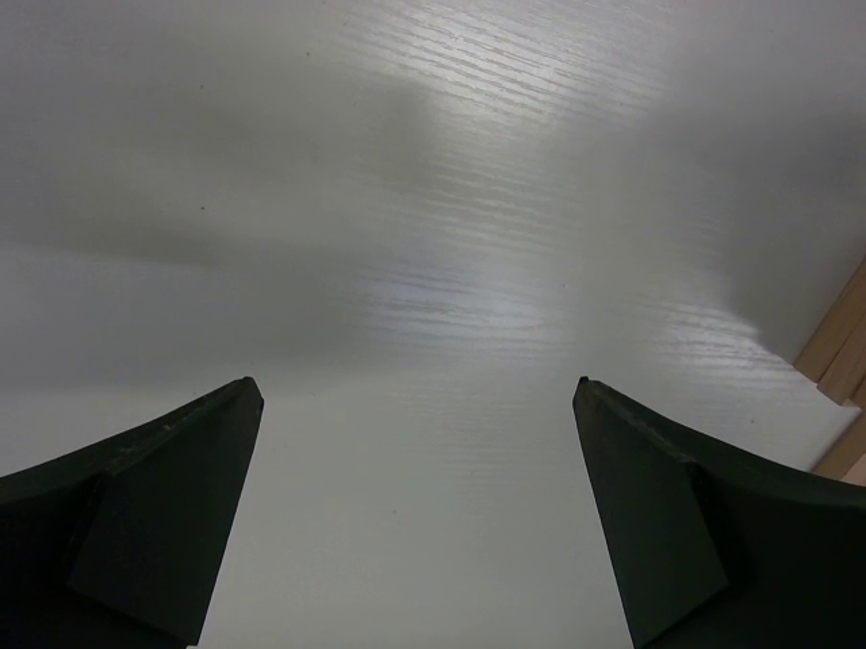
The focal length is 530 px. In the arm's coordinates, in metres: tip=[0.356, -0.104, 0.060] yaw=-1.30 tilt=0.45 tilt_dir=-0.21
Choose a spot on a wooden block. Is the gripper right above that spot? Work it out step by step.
Wooden block: pixel (843, 317)
Going straight down, the gripper lands at: (386, 309)
Error right in the picture ≈ 0.206 m
Error up in the picture ≈ -0.022 m
Picture right, in the arm's axes = (cos(yaw), sin(yaw)) = (cos(-1.30), sin(-1.30)) = (0.267, -0.964)
Picture up, in the arm's axes = (-sin(yaw), cos(yaw)) = (0.964, 0.267)
Move = error right * picture right + error up * picture up = 0.206 * (0.267, -0.964) + (-0.022) * (0.964, 0.267) = (0.034, -0.204) m
Target = tip + move = (0.356, -0.104) + (0.034, -0.204) = (0.390, -0.308) m
Distance to move = sqrt(0.034^2 + (-0.204)^2) = 0.207 m
Lined up (within 0.02 m)? 0.207 >= 0.02, so no
